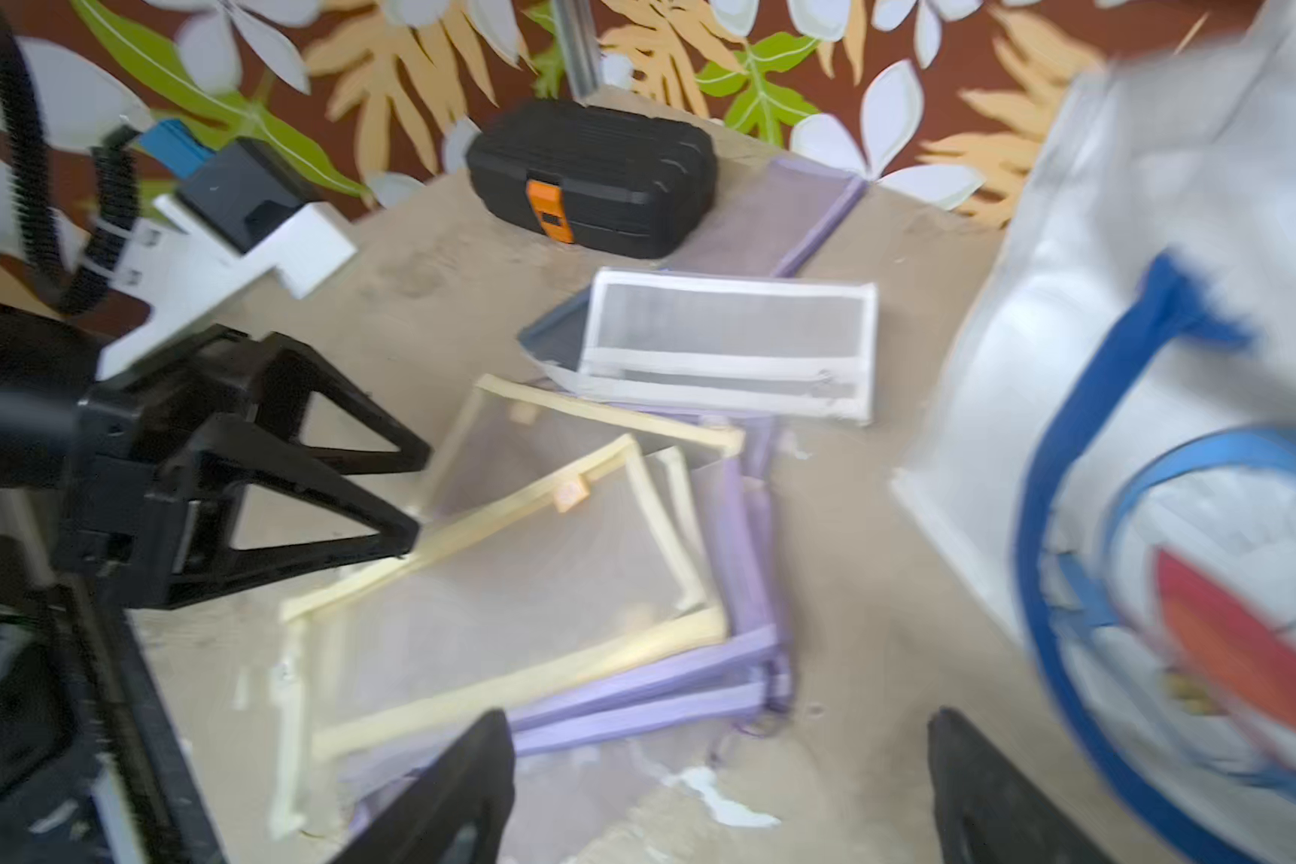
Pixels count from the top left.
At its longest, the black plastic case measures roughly 0.250 metres.
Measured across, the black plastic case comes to 0.148 metres.
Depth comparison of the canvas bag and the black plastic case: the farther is the black plastic case.
